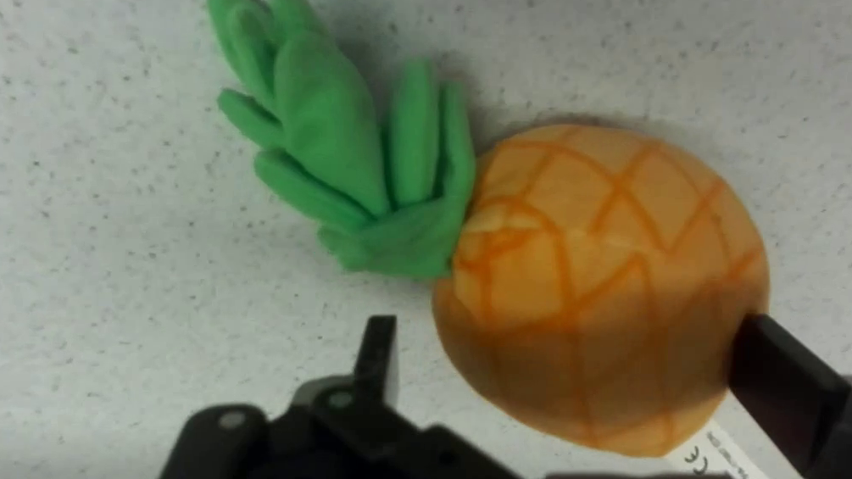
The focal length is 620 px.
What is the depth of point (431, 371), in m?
0.251
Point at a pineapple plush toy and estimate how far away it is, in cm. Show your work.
Location: (586, 248)
Edge pixels: (251, 139), (731, 339)
Apparent span = sqrt((731 - 251)^2 + (339 - 139)^2) = 520 px
True span ≈ 12.8 cm
Distance from the camera = focal length * true span / apparent span = 620 * 12.8 / 520 = 15.3 cm
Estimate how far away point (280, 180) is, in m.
0.148
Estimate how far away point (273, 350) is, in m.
0.233
